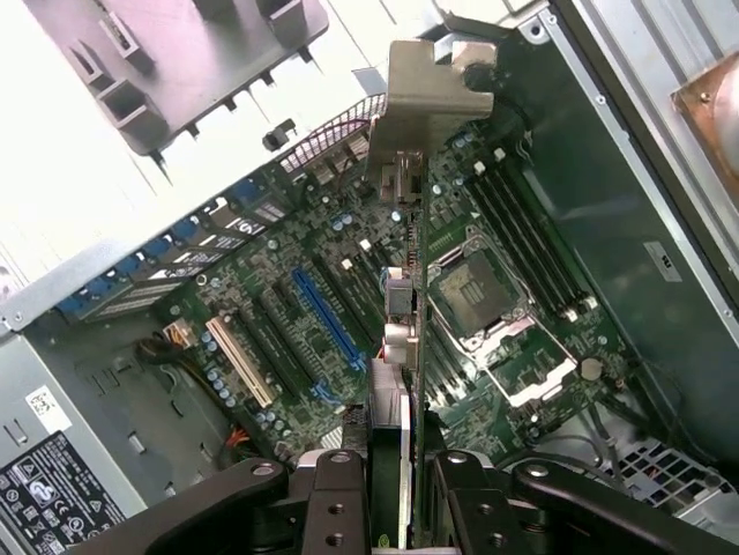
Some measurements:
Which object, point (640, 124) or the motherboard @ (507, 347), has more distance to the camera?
the motherboard @ (507, 347)
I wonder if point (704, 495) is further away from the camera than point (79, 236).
no
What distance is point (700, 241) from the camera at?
24.7 centimetres
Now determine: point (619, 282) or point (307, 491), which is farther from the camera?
point (619, 282)
